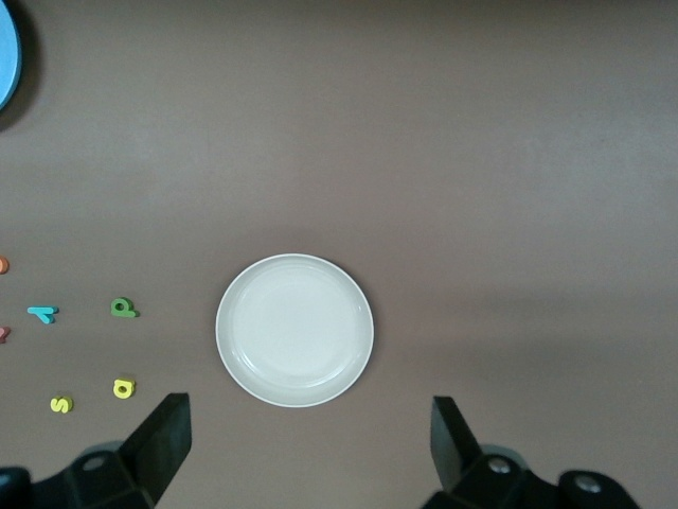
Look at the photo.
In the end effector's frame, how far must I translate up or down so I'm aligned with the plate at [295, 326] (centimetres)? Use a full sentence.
The up/down offset of the plate at [295, 326] from the tool axis, in the gripper's own frame, is 7.3 centimetres down.
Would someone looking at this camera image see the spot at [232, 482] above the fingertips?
No.
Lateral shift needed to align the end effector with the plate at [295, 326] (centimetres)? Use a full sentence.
The lateral shift required before the jaws line up with the plate at [295, 326] is 4.6 centimetres left.
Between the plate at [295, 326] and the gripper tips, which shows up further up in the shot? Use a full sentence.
In the shot, the plate at [295, 326] appears further up.
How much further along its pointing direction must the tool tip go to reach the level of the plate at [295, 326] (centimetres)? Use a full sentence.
Along the gripper's pointing direction, the plate at [295, 326] lies ahead of the fingertips by 36.3 centimetres.
